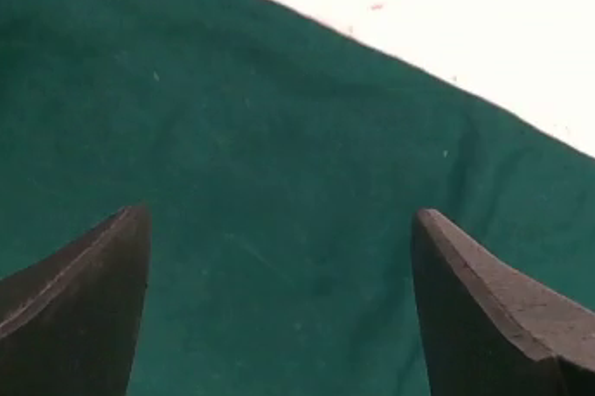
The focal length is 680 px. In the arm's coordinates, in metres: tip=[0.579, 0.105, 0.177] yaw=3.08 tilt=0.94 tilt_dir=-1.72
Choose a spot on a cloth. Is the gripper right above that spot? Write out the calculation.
Cloth: pixel (37, 76)
Spot straight below the gripper: (255, 201)
Offset right in the image ≈ -0.092 m
Offset up in the image ≈ 0.053 m
Image right, in the arm's axes = (cos(yaw), sin(yaw)) = (cos(3.08), sin(3.08)) = (-0.998, 0.062)
Image up, in the arm's axes = (-sin(yaw), cos(yaw)) = (-0.062, -0.998)
Move = offset right · image right + offset up · image up = -0.092 · (-0.998, 0.062) + 0.053 · (-0.062, -0.998) = (0.089, -0.059) m
Goal = tip + move = (0.579, 0.105) + (0.089, -0.059) = (0.668, 0.046) m
Length of the move = √(0.089² + (-0.059)²) = 0.107 m
Lined up (within 0.02 m)? 0.107 ≥ 0.02, so no
